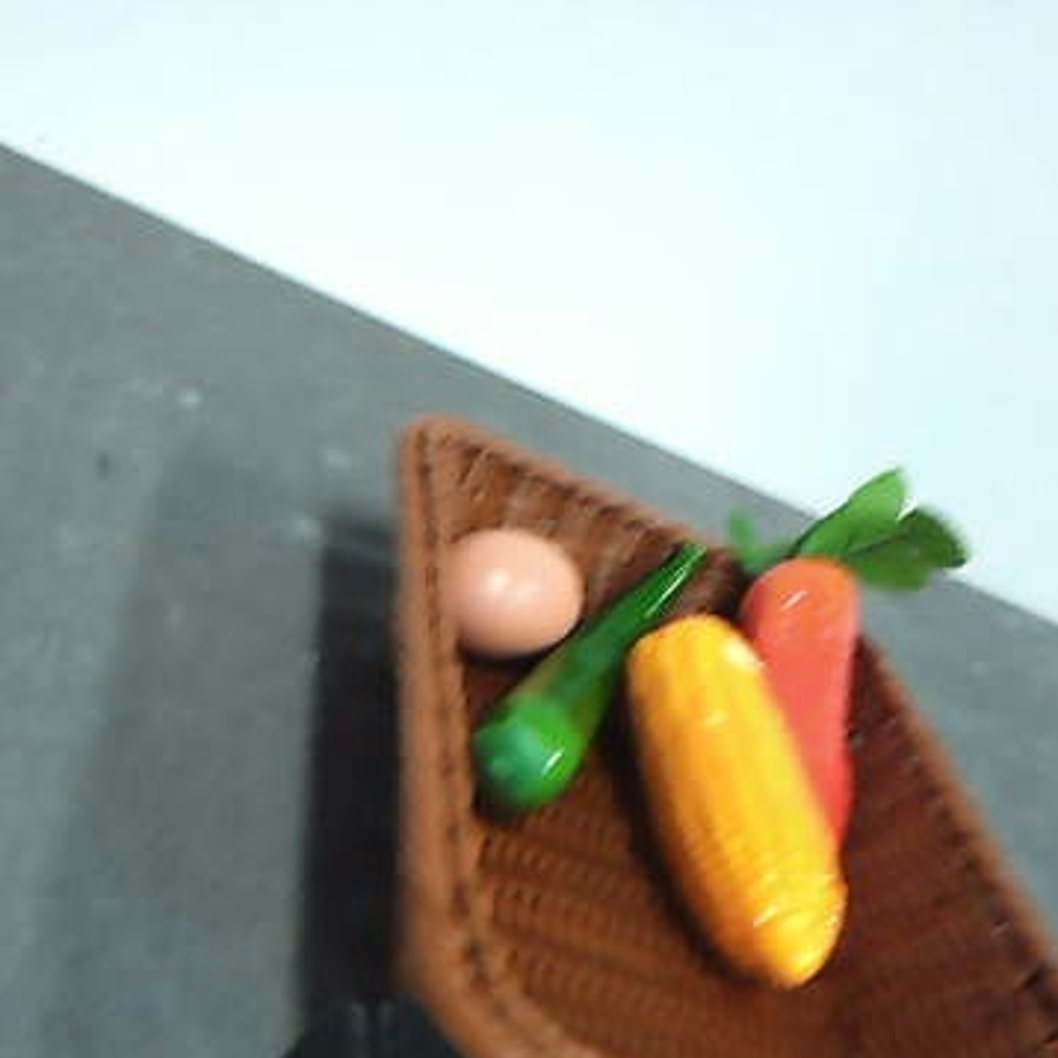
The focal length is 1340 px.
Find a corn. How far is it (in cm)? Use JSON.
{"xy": [743, 828], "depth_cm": 37.0}
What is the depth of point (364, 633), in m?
0.46
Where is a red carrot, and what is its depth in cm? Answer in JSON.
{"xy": [802, 607], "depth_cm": 45.5}
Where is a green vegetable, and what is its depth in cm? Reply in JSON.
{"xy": [533, 740], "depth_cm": 36.7}
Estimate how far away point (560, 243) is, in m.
0.73
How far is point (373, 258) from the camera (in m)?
0.72
